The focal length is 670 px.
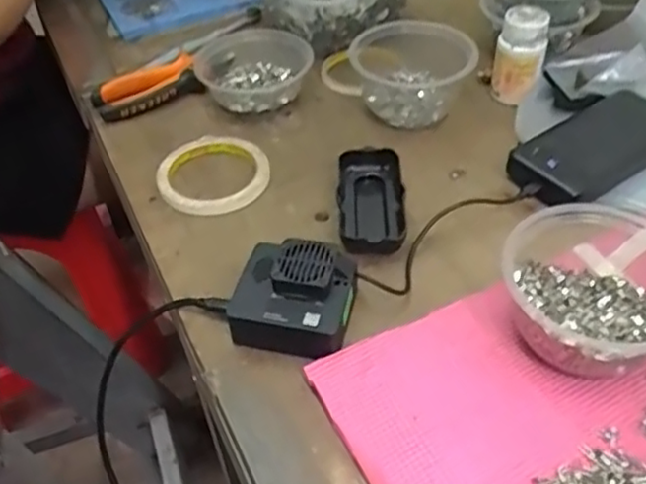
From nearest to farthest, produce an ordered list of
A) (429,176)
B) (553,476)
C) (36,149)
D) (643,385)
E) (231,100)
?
1. (553,476)
2. (643,385)
3. (429,176)
4. (231,100)
5. (36,149)

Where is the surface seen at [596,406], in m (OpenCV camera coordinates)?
(0.166, 0.100, 0.412)

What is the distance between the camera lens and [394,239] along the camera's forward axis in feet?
1.646

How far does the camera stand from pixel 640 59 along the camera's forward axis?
0.616m

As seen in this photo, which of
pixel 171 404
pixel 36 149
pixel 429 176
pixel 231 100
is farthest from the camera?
pixel 171 404

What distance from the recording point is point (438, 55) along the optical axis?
653 millimetres

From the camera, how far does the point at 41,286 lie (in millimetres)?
787

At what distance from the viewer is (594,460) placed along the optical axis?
1.258ft

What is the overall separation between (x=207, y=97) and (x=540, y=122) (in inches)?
12.52

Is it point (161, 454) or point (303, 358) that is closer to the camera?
point (303, 358)

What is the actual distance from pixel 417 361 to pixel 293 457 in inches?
3.98

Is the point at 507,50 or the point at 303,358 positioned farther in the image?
the point at 507,50

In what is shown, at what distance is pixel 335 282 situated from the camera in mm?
455

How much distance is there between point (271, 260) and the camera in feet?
1.524

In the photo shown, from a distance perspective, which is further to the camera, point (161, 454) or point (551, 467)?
point (161, 454)

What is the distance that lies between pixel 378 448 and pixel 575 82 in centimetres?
42.5

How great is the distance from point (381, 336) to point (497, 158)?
0.229 metres

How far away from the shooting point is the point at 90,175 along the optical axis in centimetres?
86.6

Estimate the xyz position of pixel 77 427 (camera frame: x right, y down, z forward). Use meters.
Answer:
(-0.378, 0.285, 1.023)

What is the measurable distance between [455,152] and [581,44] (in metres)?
0.192

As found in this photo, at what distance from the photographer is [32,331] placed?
82.4cm

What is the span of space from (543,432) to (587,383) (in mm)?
48

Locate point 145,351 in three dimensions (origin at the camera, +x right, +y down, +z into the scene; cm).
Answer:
(-35.6, 21.9, 133.3)
